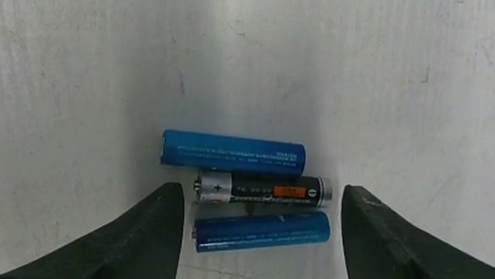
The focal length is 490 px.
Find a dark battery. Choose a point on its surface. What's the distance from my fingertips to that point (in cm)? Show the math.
Where the fingertips would meet: at (260, 196), depth ≈ 14.9 cm
Dark battery: at (215, 186), depth ≈ 14.5 cm
Forward = object depth − fingertip depth = 14.5 − 14.9 = -0.4 cm
Right of the fingertips ≈ -1.3 cm
Down from the fingertips ≈ -0.3 cm
Total distance = √(forward² + right² + down²) = √((-0.4)² + (-1.3)² + (-0.3)²) = 1.4 cm
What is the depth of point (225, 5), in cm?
13.8
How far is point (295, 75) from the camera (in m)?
0.149
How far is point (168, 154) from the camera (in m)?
0.137
